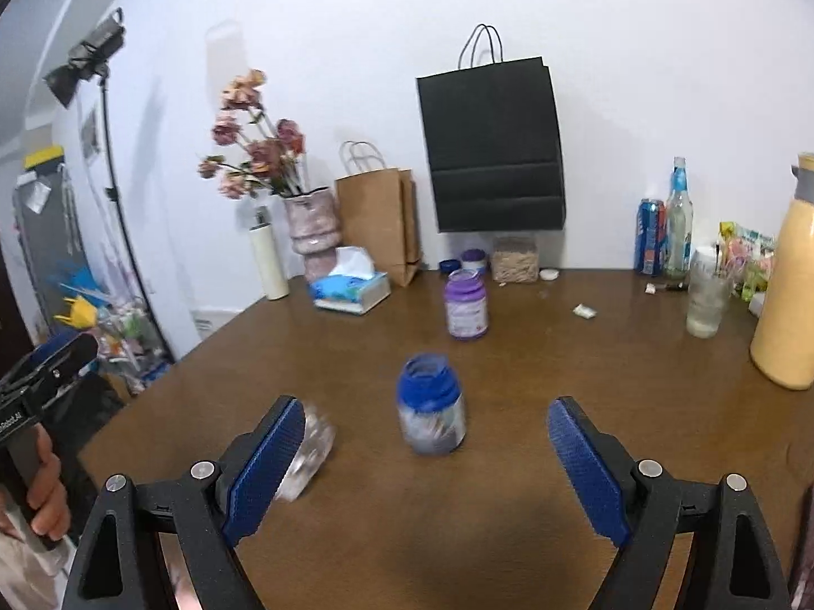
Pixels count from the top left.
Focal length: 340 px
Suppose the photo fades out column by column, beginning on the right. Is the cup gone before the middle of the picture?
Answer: yes
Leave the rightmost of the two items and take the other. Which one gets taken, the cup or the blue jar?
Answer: the blue jar
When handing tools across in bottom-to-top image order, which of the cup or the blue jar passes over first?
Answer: the blue jar
